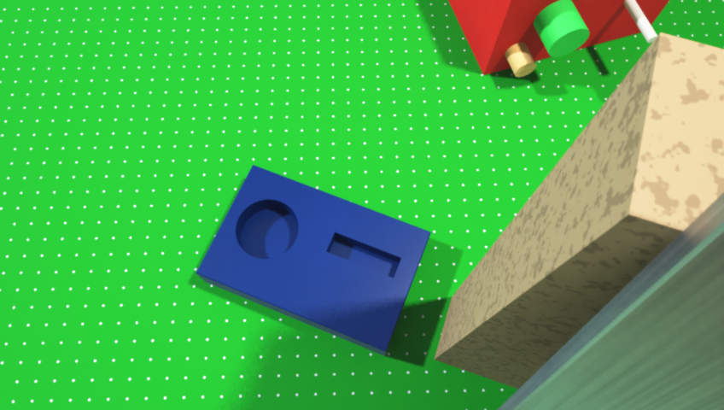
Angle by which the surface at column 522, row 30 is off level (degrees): 90
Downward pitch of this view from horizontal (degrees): 69
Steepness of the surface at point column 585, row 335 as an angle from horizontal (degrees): 90
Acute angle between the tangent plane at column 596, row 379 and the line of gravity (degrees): 16
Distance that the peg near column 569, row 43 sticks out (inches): 0.7
